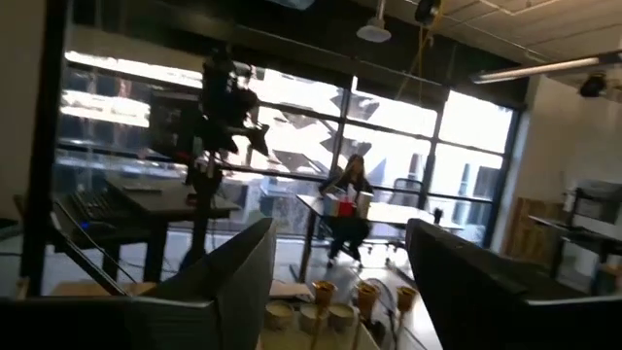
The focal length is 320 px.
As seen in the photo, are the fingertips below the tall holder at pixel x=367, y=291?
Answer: No.
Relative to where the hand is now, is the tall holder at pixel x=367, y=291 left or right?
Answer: Easy: right.
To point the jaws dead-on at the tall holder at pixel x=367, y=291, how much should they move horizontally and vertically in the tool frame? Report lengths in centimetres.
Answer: Move 6.1 cm to the right and 25.6 cm down.
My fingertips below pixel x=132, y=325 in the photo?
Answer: No.
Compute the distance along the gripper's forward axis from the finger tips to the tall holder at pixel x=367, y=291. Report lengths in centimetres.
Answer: About 26.6 cm along the axis.
